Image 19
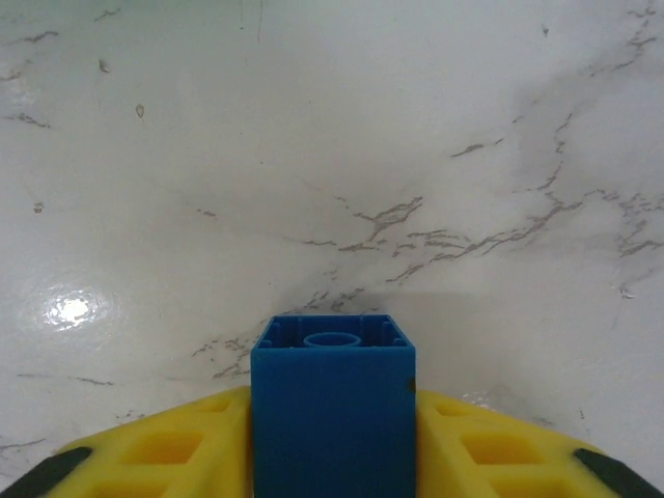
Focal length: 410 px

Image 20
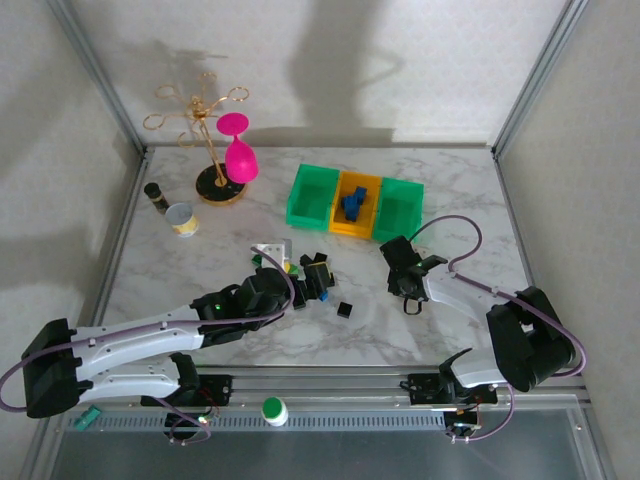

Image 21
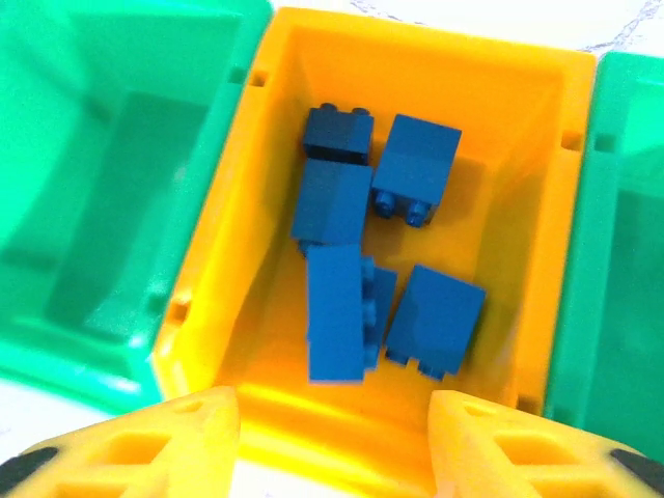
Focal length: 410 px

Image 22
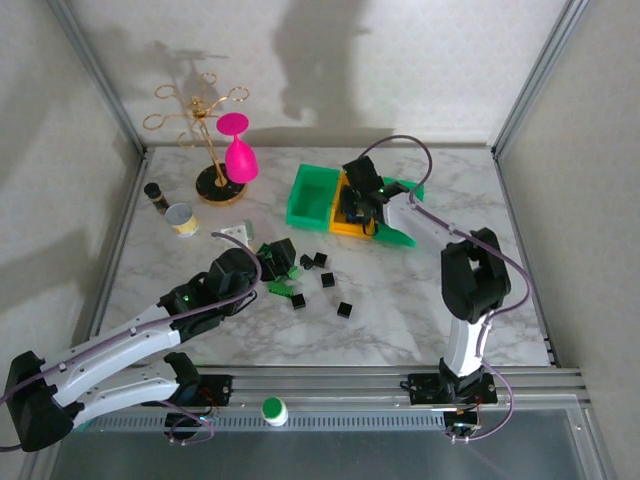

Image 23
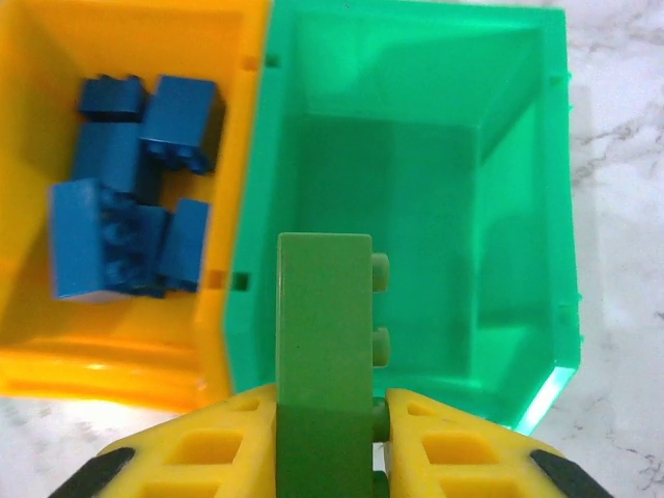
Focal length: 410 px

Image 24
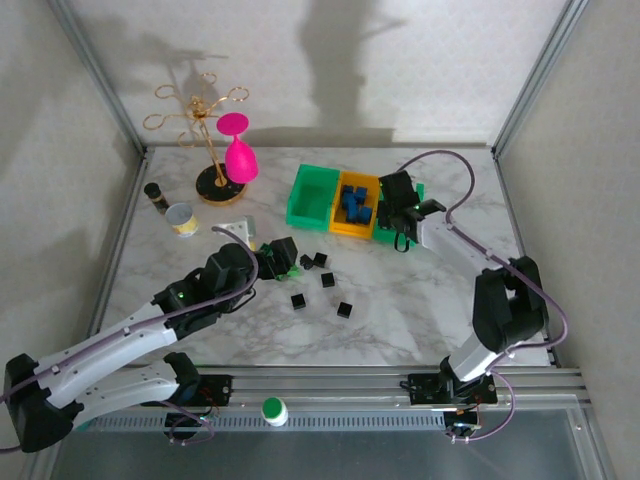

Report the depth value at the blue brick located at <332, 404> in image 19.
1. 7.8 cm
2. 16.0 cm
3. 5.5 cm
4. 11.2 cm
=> 1.
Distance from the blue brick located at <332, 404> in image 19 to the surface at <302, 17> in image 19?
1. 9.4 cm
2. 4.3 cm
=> 1.
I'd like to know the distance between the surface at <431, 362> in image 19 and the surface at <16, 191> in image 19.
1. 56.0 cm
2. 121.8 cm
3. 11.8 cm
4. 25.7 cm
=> 3.
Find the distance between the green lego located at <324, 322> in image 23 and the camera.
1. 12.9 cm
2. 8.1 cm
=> 2.
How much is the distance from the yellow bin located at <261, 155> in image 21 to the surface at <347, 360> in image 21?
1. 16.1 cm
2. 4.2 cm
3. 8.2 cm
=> 3.
